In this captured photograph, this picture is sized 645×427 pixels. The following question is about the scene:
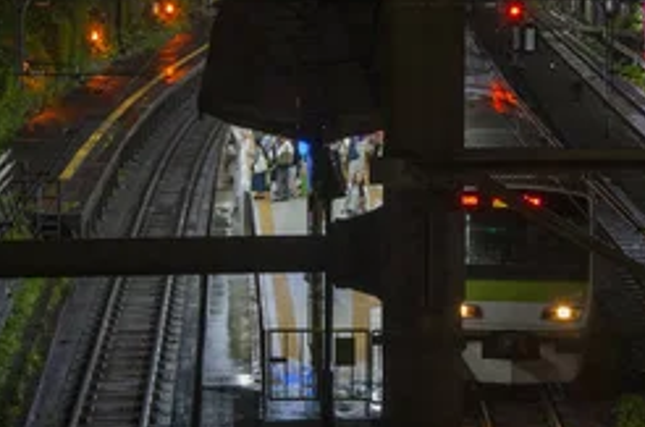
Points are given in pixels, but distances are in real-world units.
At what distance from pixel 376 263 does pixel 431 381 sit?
294 millimetres

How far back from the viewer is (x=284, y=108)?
12.5 metres

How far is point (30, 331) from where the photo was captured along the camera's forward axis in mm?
20232

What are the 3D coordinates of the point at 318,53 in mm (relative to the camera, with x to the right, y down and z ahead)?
(-29, -1216, 12828)

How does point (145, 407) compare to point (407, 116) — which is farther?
point (145, 407)

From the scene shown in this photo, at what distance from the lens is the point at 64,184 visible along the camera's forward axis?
27.7 metres

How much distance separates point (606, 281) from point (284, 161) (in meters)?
5.27

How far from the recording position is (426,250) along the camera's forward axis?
377 cm

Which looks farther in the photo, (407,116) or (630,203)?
(630,203)

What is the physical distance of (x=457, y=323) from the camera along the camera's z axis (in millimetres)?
3793

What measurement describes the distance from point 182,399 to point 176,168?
15.3m

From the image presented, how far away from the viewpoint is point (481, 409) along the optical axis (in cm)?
1616

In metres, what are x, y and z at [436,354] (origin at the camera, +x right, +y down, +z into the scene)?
(0.26, 0.32, 3.79)

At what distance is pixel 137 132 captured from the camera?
111 ft

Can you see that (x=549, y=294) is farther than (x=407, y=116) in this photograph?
Yes

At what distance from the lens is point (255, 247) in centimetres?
392

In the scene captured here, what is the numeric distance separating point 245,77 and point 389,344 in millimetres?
9478

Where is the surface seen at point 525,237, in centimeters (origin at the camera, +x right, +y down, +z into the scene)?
(196, 23, 1626)

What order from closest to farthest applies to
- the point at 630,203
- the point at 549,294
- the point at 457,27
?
1. the point at 457,27
2. the point at 549,294
3. the point at 630,203

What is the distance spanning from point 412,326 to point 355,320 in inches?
581

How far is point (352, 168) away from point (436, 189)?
1922cm

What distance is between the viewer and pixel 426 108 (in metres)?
3.72

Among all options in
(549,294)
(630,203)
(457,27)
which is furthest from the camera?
(630,203)
